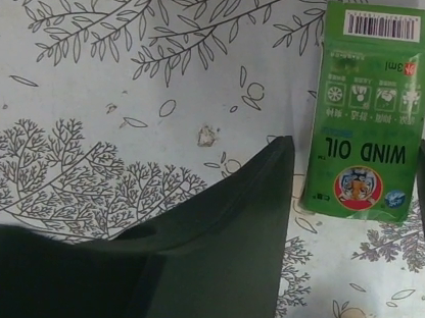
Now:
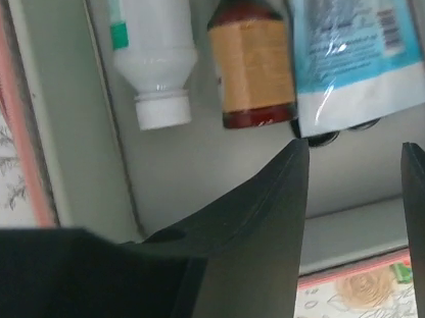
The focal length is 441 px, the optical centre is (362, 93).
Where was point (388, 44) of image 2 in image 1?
out of view
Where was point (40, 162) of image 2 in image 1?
out of view
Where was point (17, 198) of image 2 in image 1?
out of view
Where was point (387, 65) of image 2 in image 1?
out of view
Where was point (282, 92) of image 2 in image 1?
out of view
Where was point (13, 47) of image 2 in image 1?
out of view
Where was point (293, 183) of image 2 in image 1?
on the gripper
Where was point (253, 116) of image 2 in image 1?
out of view
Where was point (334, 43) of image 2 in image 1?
out of view
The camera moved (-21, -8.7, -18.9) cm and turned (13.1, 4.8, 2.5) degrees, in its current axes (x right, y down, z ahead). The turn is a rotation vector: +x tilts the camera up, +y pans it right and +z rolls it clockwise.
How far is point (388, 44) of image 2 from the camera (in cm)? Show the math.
Match in image 1: out of view, so can't triangulate
Depth ~ 28.6 cm
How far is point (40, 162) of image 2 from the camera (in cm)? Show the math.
Match in image 1: out of view, so can't triangulate
Depth ~ 20.0 cm
